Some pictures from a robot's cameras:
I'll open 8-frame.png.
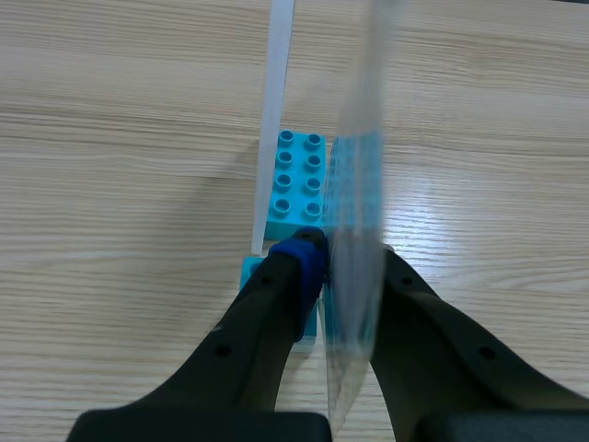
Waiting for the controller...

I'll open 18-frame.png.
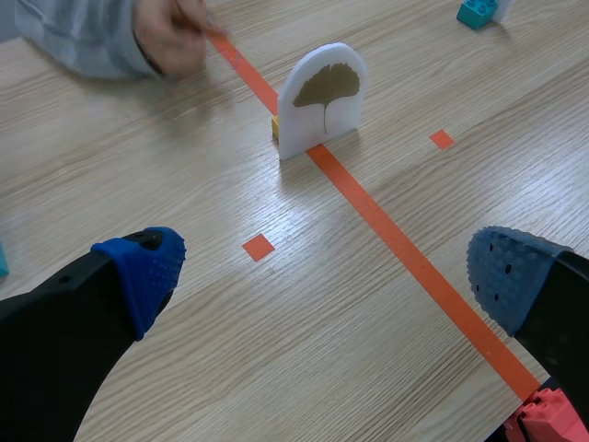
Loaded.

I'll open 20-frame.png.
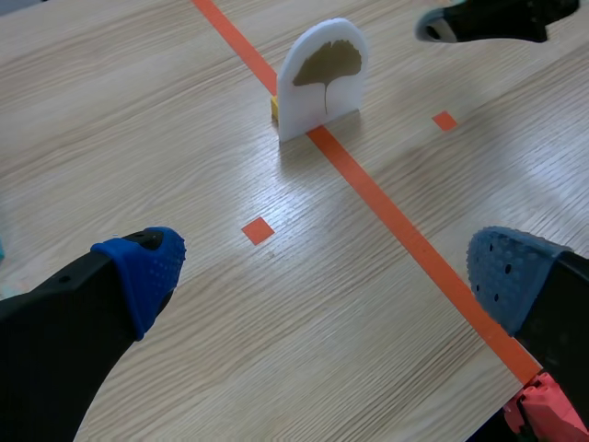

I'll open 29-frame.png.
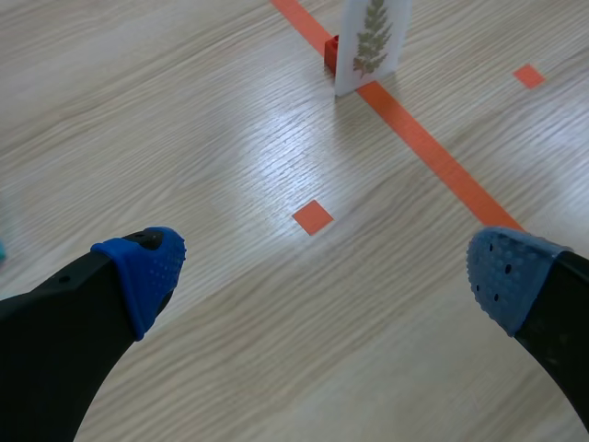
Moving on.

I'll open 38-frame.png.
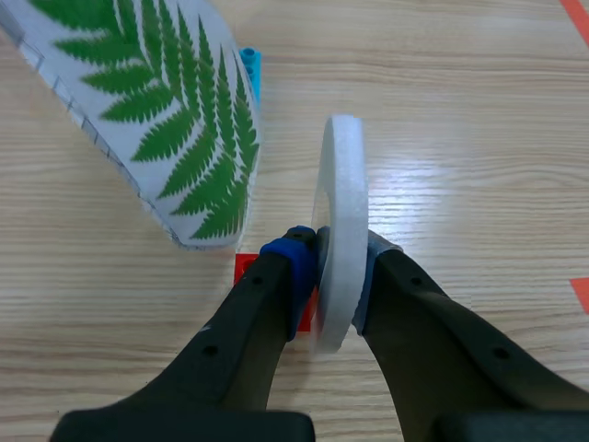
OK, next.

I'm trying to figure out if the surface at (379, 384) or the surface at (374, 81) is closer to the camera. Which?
the surface at (379, 384)
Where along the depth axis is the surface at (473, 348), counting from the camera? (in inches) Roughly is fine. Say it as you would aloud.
three inches
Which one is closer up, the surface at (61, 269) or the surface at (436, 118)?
the surface at (61, 269)
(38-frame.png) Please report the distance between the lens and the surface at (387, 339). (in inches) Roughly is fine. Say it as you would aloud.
four inches
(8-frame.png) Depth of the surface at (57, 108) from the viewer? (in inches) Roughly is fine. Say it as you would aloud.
nine inches
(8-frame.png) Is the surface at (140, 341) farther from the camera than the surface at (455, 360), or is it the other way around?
the surface at (140, 341)
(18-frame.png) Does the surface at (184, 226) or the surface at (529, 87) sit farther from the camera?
the surface at (529, 87)
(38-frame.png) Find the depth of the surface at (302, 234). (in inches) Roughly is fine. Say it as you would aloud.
five inches
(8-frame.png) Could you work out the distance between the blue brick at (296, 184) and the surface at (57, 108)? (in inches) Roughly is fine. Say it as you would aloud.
seven inches
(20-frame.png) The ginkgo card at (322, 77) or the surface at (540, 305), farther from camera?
the ginkgo card at (322, 77)
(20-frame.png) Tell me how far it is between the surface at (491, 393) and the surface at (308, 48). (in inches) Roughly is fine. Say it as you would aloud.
eleven inches
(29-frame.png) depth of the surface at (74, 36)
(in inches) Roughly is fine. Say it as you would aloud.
twelve inches
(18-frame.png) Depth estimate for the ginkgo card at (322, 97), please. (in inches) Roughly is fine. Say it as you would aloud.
twelve inches
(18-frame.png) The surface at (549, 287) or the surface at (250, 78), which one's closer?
the surface at (549, 287)
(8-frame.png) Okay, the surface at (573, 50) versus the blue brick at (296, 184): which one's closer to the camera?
the blue brick at (296, 184)
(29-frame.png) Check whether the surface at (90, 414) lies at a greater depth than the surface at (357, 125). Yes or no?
no
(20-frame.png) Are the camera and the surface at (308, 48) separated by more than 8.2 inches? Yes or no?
yes
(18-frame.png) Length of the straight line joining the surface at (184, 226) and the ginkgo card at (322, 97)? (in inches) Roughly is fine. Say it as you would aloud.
six inches
